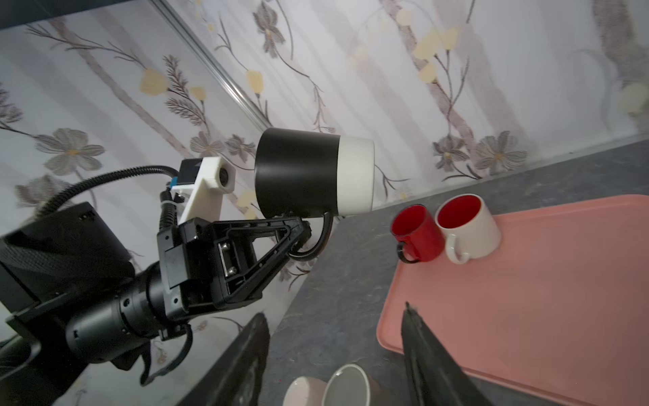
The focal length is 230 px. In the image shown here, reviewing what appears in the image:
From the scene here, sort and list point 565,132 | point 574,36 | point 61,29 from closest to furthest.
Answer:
1. point 574,36
2. point 565,132
3. point 61,29

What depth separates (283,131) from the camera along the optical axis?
0.683 ft

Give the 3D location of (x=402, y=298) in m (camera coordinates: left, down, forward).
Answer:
(-0.141, 0.196, 0.466)

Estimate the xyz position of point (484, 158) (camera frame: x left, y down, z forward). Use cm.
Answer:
(-37.3, -8.5, 56.6)

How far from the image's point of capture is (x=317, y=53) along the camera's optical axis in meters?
0.612

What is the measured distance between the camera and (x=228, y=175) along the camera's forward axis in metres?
0.256

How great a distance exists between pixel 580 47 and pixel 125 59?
1.034m

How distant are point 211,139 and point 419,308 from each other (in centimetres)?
74.0

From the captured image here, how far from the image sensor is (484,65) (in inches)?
18.18

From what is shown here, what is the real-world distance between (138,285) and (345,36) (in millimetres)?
595

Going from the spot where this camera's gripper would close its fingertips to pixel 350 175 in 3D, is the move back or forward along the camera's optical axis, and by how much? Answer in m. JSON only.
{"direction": "forward", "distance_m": 0.097}

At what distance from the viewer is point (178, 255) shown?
0.555ft

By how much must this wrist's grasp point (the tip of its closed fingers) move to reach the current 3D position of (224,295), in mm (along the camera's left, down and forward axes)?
(84, 23, 85)

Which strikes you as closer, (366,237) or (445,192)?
(445,192)

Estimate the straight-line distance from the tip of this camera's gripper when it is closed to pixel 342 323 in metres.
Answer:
0.492

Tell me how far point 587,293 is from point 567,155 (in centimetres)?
31.4

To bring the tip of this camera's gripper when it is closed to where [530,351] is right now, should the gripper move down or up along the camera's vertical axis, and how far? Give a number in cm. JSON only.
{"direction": "down", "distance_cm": 13.1}

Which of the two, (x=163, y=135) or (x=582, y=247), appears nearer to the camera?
(x=582, y=247)

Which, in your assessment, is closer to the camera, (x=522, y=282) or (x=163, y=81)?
(x=522, y=282)

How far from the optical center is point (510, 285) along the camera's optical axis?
1.143 ft

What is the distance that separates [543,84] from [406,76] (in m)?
0.259

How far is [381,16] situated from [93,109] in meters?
0.730

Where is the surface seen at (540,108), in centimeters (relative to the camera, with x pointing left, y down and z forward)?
(-41.3, -16.3, 45.6)

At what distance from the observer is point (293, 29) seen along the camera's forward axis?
0.604m

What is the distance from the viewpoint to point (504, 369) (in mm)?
287

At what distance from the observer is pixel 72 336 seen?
0.605ft

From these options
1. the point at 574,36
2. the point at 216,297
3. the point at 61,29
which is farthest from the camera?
the point at 61,29
